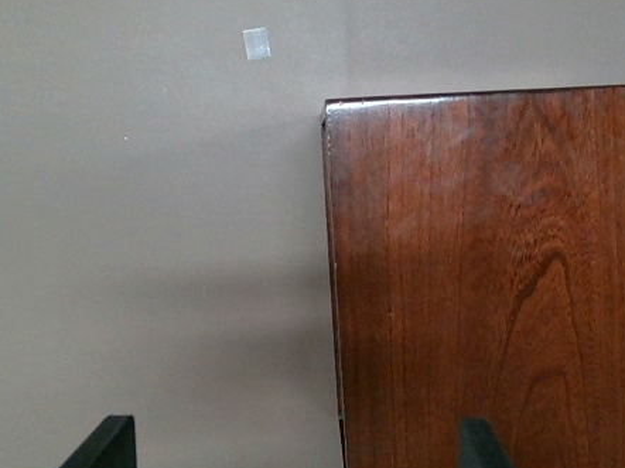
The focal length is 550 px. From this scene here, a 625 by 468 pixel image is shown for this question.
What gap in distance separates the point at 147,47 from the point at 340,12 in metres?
0.198

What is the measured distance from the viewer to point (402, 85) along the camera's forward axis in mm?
564

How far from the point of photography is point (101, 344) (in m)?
0.606

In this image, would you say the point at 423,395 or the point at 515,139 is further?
the point at 423,395

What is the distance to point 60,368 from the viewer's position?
0.610 m

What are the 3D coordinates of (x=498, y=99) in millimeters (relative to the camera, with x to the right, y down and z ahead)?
(125, -91, 363)

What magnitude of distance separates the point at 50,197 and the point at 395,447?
1.399 ft

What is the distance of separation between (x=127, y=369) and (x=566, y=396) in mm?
445

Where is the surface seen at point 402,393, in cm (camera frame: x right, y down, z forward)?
(6.5, 11.5, 39.6)

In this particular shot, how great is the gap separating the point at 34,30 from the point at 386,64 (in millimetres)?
357

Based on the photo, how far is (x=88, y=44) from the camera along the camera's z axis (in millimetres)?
555

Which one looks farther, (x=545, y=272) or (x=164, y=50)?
(x=164, y=50)

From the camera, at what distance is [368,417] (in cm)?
39.8

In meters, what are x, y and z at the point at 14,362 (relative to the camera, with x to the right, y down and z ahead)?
(-0.324, 0.140, 0.609)

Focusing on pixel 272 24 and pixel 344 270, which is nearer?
pixel 344 270

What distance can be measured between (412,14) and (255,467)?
0.525 metres

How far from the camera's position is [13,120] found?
1.860 ft

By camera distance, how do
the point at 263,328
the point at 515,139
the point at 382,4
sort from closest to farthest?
1. the point at 515,139
2. the point at 382,4
3. the point at 263,328

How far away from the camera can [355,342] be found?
0.388 metres

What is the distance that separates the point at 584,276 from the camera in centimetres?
38.4

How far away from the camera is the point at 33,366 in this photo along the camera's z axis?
0.610m

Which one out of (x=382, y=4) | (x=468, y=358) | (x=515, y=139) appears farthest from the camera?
(x=382, y=4)

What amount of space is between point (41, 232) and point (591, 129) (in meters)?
0.530
